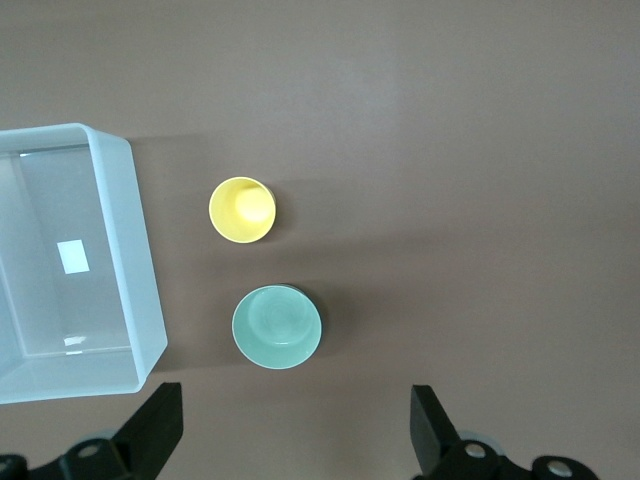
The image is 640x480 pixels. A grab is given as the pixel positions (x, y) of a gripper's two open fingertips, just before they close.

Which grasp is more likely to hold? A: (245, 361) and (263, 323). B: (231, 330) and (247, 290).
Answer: A

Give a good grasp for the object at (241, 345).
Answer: [[230, 307], [254, 314]]

